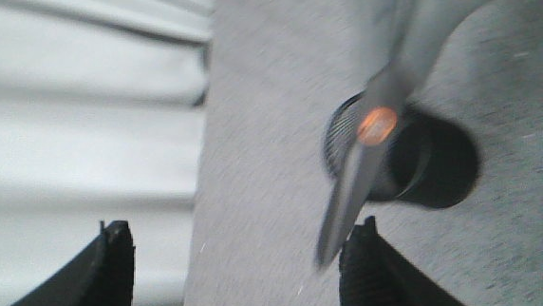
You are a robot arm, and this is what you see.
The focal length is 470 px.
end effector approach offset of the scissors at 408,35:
3.8 inches
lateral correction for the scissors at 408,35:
right
